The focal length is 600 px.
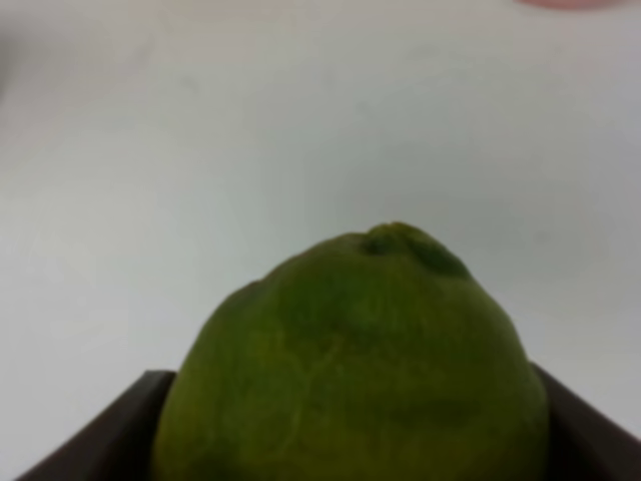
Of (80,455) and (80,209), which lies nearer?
(80,455)

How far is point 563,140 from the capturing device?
194 millimetres

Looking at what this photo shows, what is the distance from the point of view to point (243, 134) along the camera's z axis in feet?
0.683

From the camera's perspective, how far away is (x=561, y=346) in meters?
0.204

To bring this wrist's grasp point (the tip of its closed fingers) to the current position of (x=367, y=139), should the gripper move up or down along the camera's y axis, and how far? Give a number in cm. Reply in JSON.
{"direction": "up", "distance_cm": 6.6}

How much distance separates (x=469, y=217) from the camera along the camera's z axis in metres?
0.201

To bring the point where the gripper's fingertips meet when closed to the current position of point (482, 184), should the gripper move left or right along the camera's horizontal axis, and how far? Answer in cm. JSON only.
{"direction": "right", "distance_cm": 4.9}

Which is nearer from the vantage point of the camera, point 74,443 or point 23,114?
point 74,443

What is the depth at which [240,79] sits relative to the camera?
0.672 ft

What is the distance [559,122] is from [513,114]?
0.047ft

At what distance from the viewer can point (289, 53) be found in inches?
7.92

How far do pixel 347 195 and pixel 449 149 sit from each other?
0.121 feet

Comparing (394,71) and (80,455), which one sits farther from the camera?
(394,71)

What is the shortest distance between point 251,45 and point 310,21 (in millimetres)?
21

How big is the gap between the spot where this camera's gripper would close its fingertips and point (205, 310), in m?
0.111

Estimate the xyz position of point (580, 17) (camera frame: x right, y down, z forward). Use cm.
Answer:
(8.1, -7.0, 18.8)

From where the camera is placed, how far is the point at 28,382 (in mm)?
234

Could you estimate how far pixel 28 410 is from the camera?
23.5 centimetres

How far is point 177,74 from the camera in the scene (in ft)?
0.684

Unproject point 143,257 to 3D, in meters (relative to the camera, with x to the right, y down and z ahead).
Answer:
(-0.064, 0.004, 0.220)

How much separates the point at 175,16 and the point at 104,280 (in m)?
0.097

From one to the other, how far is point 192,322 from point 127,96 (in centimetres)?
8.3

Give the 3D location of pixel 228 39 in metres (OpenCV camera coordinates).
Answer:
(-0.030, -0.068, 0.203)

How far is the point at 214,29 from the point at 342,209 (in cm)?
7.3

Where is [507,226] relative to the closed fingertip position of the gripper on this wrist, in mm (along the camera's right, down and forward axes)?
(57, -37, 80)
